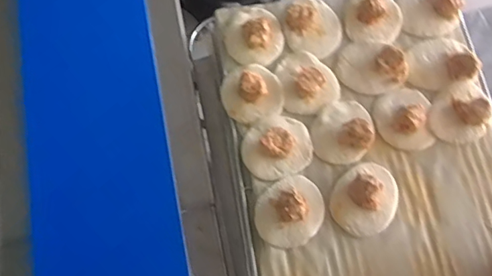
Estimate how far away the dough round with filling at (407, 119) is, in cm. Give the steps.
Endpoints: (372, 105), (430, 105)
Real size: about 8.6 cm
Apparent size = 430 - 372 = 58 px
Focal length: about 510 px
Depth = focal length * real size / apparent size = 510 * 8.6 / 58 = 75.6 cm
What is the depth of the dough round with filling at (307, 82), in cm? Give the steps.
Endpoints: (281, 82), (338, 82)
Real size: about 8.7 cm
Apparent size = 338 - 281 = 57 px
Depth = focal length * real size / apparent size = 510 * 8.7 / 57 = 77.8 cm
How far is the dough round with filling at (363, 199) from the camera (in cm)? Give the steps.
Endpoints: (363, 162), (363, 237)
Real size: about 10.3 cm
Apparent size = 237 - 162 = 75 px
Depth = focal length * real size / apparent size = 510 * 10.3 / 75 = 70.0 cm
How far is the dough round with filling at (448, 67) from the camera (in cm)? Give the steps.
Endpoints: (407, 63), (481, 63)
Real size: about 11.4 cm
Apparent size = 481 - 407 = 74 px
Depth = focal length * real size / apparent size = 510 * 11.4 / 74 = 78.6 cm
